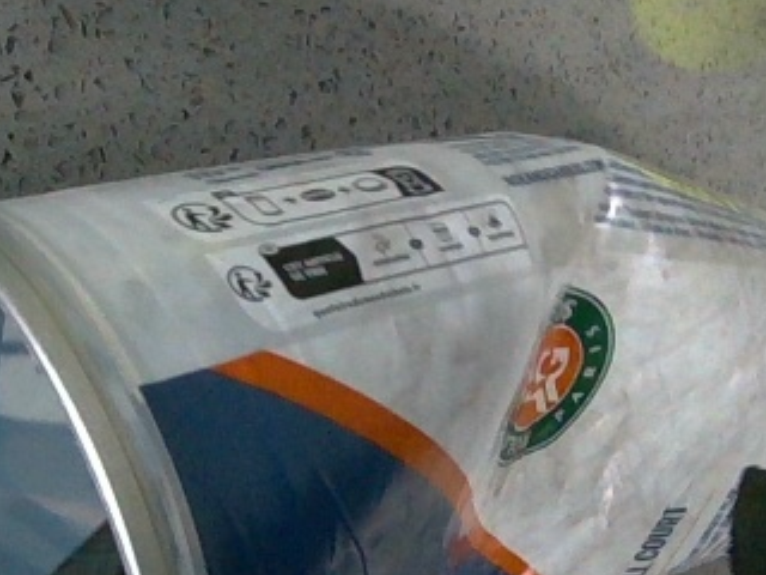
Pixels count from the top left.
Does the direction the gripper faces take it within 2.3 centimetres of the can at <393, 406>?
Yes.
